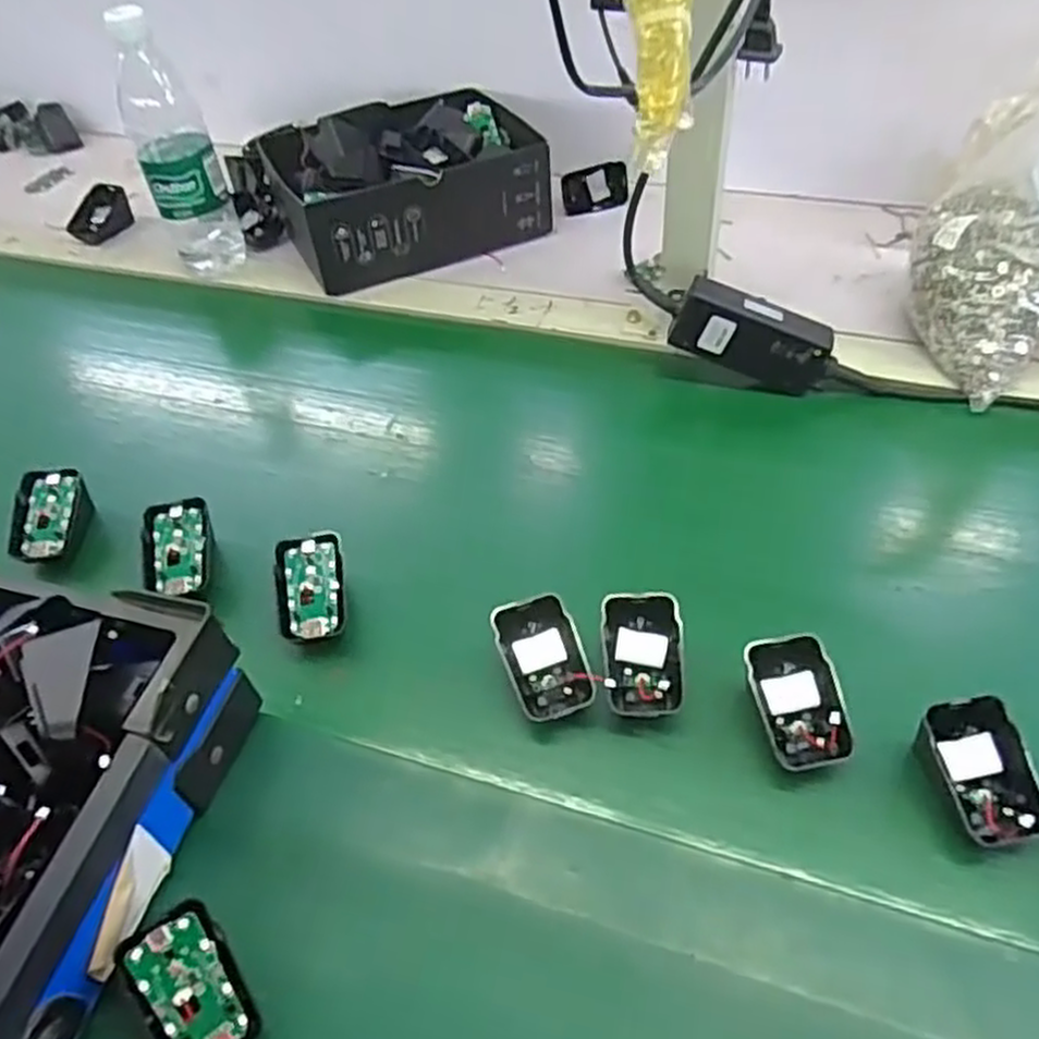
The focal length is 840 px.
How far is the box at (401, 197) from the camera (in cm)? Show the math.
Edges: (282, 219), (547, 144)
Real size ≈ 27.4 cm
Size in pixels = √((547 − 282)² + (219 − 144)²) = 275 px
Depth = focal length × real size / size in pixels = 840 × 27.4 / 275 = 83.7 cm
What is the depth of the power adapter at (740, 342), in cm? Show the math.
Edges: (679, 308), (827, 371)
Real size ≈ 12.2 cm
Size in pixels = √((827 − 679)² + (371 − 308)²) = 161 px
Depth = focal length × real size / size in pixels = 840 × 12.2 / 161 = 63.7 cm
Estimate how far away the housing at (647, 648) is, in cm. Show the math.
Edges: (643, 593), (643, 719)
Real size ≈ 7.2 cm
Size in pixels = 719 − 593 = 126 px
Depth = focal length × real size / size in pixels = 840 × 7.2 / 126 = 48.0 cm
